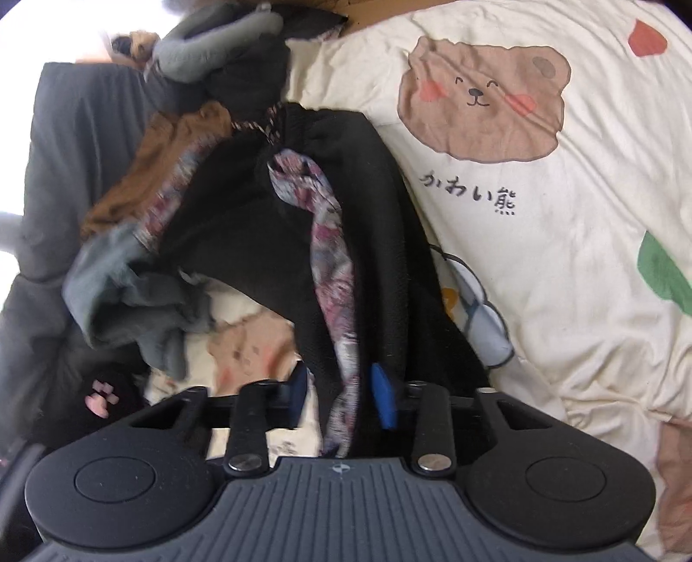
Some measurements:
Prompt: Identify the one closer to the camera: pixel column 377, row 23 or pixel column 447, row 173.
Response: Pixel column 447, row 173.

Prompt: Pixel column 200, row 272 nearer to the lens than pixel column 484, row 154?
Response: No.

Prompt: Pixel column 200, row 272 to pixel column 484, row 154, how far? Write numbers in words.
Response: Forty-one centimetres.

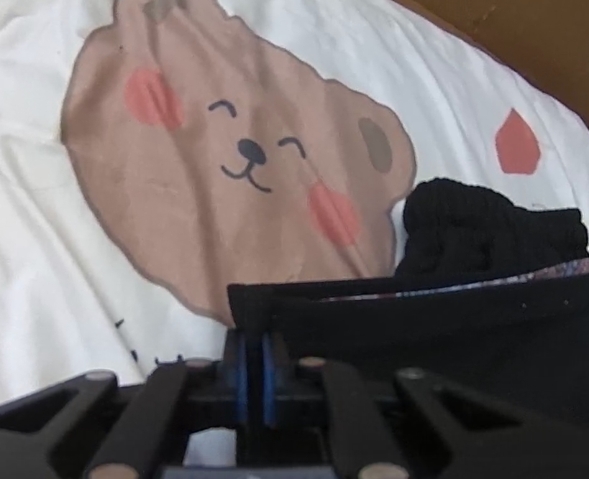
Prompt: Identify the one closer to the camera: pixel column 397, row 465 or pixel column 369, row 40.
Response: Pixel column 397, row 465.

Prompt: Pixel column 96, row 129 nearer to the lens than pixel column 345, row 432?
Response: No.

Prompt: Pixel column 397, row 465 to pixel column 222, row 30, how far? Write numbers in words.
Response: Twenty-four centimetres.

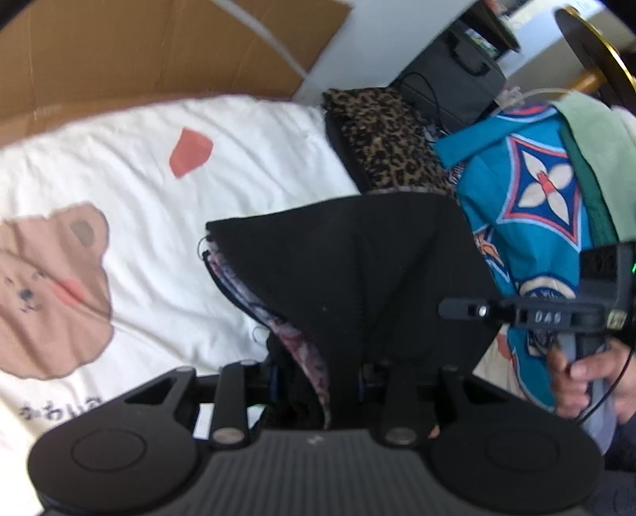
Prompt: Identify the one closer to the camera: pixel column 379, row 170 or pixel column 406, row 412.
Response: Pixel column 406, row 412.

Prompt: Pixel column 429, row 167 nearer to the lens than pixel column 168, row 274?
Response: No.

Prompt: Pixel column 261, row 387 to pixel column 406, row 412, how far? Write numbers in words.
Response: Five centimetres.

